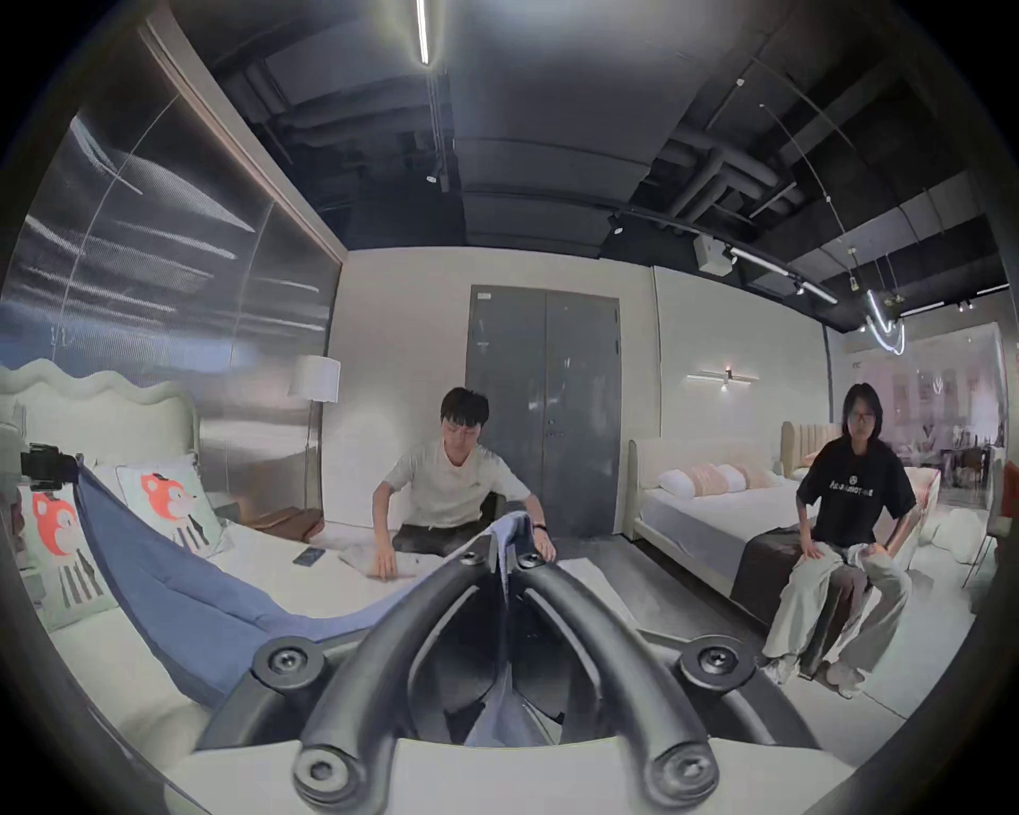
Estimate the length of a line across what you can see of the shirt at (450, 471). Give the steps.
Real size ≈ 43.1 cm
Edges: (437, 440), (473, 521)
Apparent size = √((473 - 437)² + (521 - 440)²) = 89 px
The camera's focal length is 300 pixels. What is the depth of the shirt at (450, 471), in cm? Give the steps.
Distance from the camera = focal length × real size / apparent size = 300 × 43.1 / 89 = 145.3 cm
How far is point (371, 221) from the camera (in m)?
2.67
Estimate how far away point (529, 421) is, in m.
2.67
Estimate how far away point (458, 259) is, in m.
2.69
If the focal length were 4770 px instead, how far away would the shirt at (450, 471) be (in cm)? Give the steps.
Distance from the camera = focal length × real size / apparent size = 4770 × 43.1 / 89 = 2310.0 cm
